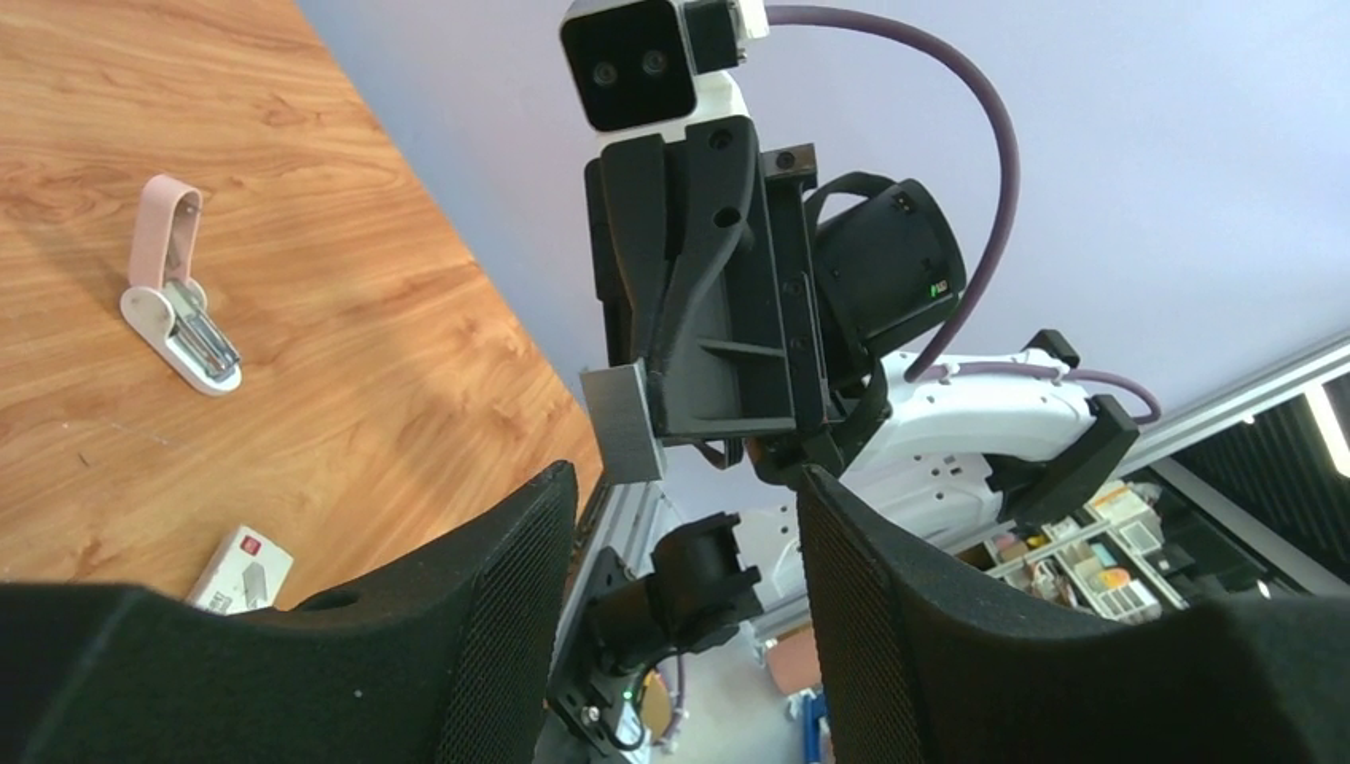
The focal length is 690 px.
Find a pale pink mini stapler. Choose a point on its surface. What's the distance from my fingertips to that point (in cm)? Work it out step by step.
Where the fingertips would meet: pixel (683, 474), depth ~ 14.9 cm
Pale pink mini stapler: pixel (172, 296), depth ~ 35.2 cm
Forward = object depth - fingertip depth = 35.2 - 14.9 = 20.3 cm
Right of the fingertips ~ -26.5 cm
Down from the fingertips ~ -6.6 cm
Total distance = sqrt(forward**2 + right**2 + down**2) = sqrt(20.3**2 + (-26.5)**2 + (-6.6)**2) = 34.0 cm
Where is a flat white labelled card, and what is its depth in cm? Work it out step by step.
Position in the image: (241, 569)
Edges: (211, 560), (274, 597)
Apparent span = sqrt((274 - 211)**2 + (597 - 560)**2) = 73 px
Physical span ~ 3.2 cm
Depth = focal length * physical span / apparent span = 690 * 3.2 / 73 = 30.2 cm
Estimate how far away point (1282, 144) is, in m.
0.675
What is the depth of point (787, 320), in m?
0.219
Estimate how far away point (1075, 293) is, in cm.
74.6
